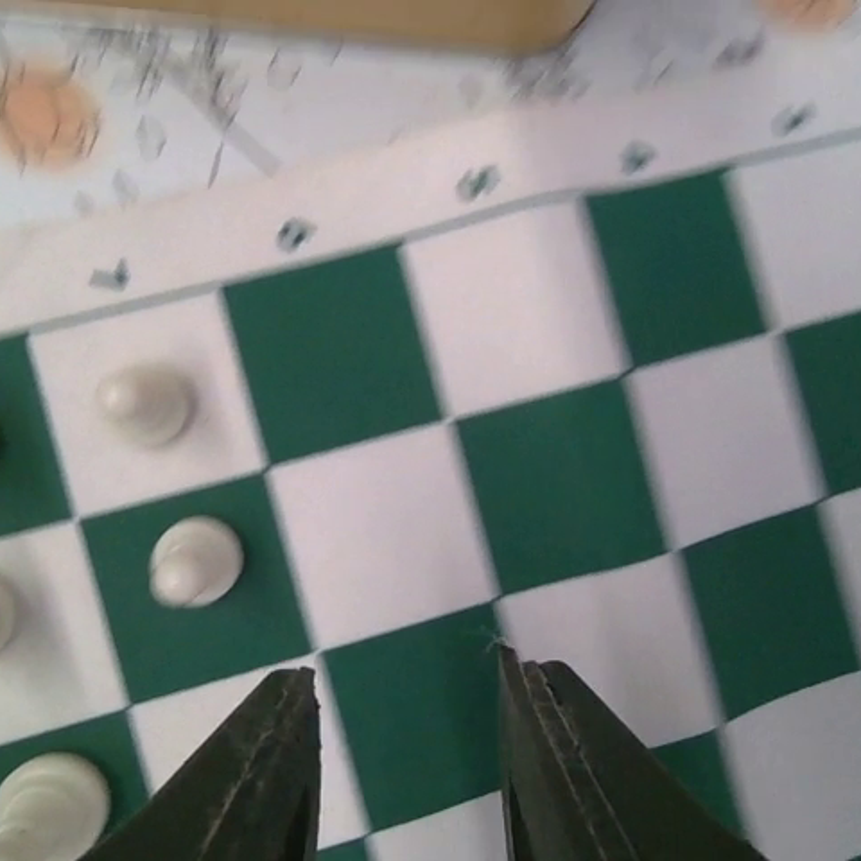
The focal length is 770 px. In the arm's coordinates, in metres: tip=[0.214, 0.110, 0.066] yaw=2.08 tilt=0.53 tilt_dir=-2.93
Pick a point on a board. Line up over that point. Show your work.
Board: pixel (544, 503)
Spot straight below the gripper: (381, 629)
Error right in the image: about 0.033 m
Error up in the image: about 0.024 m
Image right, in the arm's axes = (cos(yaw), sin(yaw)) = (cos(2.08), sin(2.08)) = (-0.487, 0.873)
Image up, in the arm's axes = (-sin(yaw), cos(yaw)) = (-0.873, -0.487)
Move = error right * image right + error up * image up = 0.033 * (-0.487, 0.873) + 0.024 * (-0.873, -0.487) = (-0.037, 0.017) m
New position = tip + move = (0.214, 0.110) + (-0.037, 0.017) = (0.177, 0.127) m
Length of the move = sqrt((-0.037)^2 + 0.017^2) = 0.041 m
Already lined up (within 0.02 m)? 0.041 >= 0.02, so no
